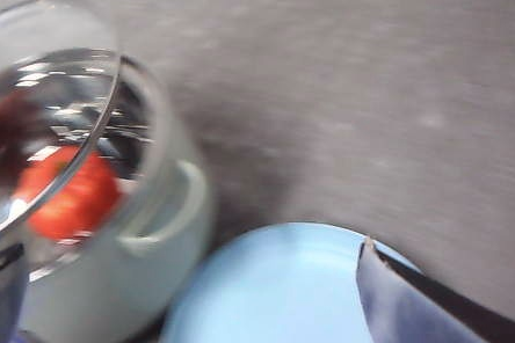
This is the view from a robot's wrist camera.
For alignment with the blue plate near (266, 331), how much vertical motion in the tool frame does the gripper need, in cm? down by 19.4
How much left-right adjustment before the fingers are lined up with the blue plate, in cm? right by 5.5
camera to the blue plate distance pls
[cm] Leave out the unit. 39.4
